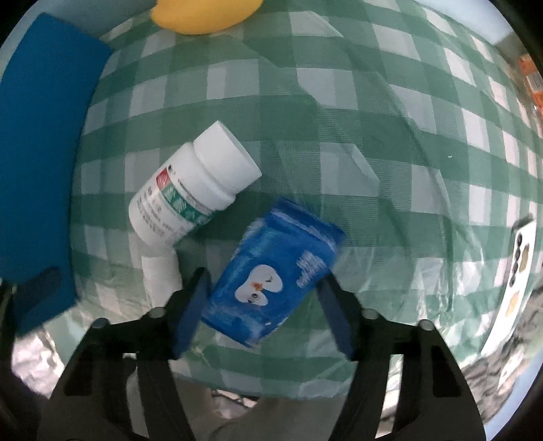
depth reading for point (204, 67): 5 inches
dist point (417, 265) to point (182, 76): 9 inches
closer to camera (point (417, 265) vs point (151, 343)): point (151, 343)
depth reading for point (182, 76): 5 inches
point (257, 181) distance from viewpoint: 5 inches
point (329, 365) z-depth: 6 inches
